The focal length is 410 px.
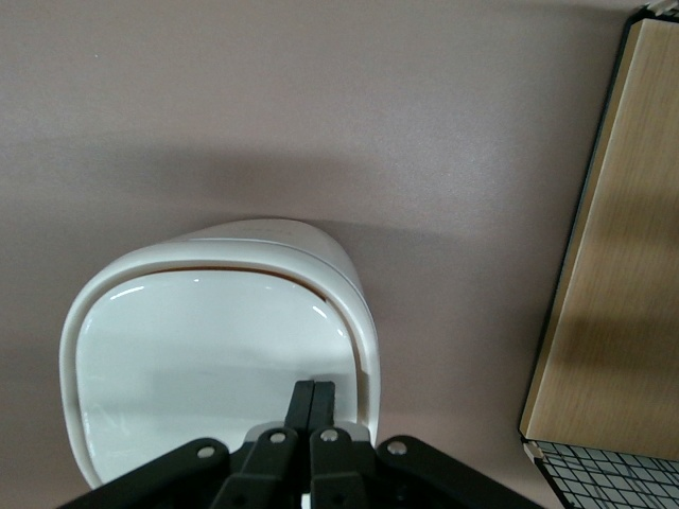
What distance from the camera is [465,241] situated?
291 millimetres

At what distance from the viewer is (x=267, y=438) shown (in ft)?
0.356

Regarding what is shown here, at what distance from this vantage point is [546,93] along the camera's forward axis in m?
0.271

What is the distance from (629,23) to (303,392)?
0.301 metres

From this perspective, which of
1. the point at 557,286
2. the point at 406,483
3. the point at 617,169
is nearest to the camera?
the point at 406,483

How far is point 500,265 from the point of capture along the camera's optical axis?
0.294 meters

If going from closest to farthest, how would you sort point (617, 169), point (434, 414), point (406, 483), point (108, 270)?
point (406, 483)
point (108, 270)
point (617, 169)
point (434, 414)

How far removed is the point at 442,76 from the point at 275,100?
0.113 meters

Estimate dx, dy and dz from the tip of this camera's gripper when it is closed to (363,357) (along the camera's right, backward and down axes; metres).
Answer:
(0.017, -0.008, -0.012)

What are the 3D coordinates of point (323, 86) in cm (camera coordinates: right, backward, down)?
(-1.4, -27.1, -11.3)

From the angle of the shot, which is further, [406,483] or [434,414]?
[434,414]

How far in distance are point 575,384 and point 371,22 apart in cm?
28.9

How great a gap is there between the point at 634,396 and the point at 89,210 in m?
0.415

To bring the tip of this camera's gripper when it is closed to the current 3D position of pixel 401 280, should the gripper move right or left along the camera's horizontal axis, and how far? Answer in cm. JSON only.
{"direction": "right", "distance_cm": 5.1}

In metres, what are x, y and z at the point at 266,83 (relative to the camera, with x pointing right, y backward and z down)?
(-0.051, -0.271, -0.115)

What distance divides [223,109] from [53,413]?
0.884ft

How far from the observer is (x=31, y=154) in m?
0.279

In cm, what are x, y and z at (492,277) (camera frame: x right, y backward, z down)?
(10.8, -29.6, 1.6)

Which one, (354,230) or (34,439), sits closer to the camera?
(354,230)

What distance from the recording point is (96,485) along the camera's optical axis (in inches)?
6.83

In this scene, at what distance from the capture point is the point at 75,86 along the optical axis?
27.1 centimetres

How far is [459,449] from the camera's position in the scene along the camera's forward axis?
323 mm

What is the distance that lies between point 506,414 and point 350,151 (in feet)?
0.766

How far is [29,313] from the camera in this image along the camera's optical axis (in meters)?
0.302

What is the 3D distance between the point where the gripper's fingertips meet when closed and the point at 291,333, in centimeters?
2.6

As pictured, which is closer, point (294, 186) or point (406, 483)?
point (406, 483)

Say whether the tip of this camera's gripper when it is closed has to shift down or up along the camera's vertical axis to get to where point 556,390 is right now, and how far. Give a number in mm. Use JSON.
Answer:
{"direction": "down", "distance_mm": 45}
